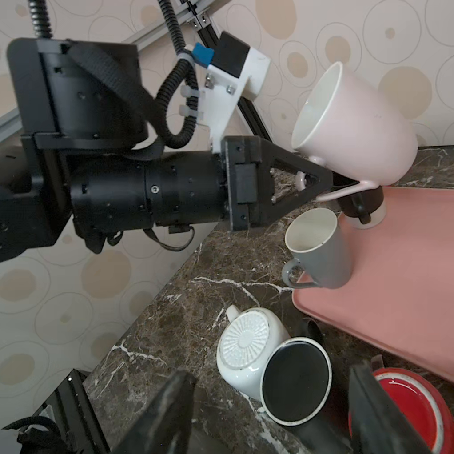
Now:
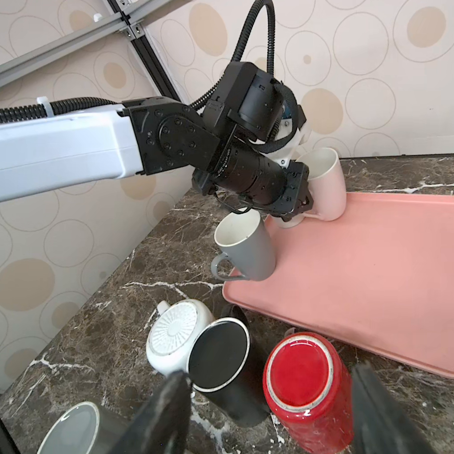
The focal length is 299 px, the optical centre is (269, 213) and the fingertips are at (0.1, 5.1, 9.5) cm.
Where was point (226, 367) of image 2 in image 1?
[305, 398]
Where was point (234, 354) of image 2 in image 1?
[314, 384]
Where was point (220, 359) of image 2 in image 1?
[298, 387]
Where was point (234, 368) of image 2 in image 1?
[315, 402]
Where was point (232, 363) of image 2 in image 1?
[313, 395]
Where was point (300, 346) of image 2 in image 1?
[397, 387]
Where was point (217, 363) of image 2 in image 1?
[296, 392]
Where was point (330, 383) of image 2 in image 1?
[440, 442]
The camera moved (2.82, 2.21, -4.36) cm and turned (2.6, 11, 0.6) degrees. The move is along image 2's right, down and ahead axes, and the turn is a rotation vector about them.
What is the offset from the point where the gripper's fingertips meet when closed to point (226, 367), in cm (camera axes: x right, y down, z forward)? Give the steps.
Same point in image 1: (305, 398)
Lens distortion: small
Corrected for the turn = (305, 398) rotated by (-2.6, -11, -0.6) degrees = (250, 416)
Shift in y = 416 - 367 = 49 px
Pixels from centre = 416 - 213 = 203 px
Depth = (focal length * move down - pixels from centre * move ahead) / shift = (299 * 2.21 - 203 * (-4.36)) / 49 = (660.79 - (-885.08)) / 49 = 1545.87 / 49 = 31.5 cm
Right of the camera ≈ -4.5 cm
Down from the camera ≈ 15.2 cm
From the fingertips = (right, down, depth) - fingertips = (-4.5, 15.2, 31.5) - (0.1, 5.1, 9.5) = (-4.6, 10.1, 22.0) cm
Would closing now pinch that exact spot? no
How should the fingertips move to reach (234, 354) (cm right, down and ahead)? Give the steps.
Same point in image 1: (314, 384)
Lens distortion: small
Corrected for the turn = (314, 384) rotated by (-2.6, -11, -0.6) degrees = (259, 400)
Shift in y = 400 - 354 = 46 px
Pixels from centre = 400 - 213 = 187 px
Depth = (focal length * move down - pixels from centre * move ahead) / shift = (299 * 2.21 - 187 * (-4.36)) / 46 = (660.79 - (-815.32)) / 46 = 1476.11 / 46 = 32.1 cm
Right of the camera ≈ -3.7 cm
Down from the camera ≈ 14.2 cm
From the fingertips = (right, down, depth) - fingertips = (-3.7, 14.2, 32.1) - (0.1, 5.1, 9.5) = (-3.8, 9.1, 22.6) cm
Would closing now pinch that exact spot? no
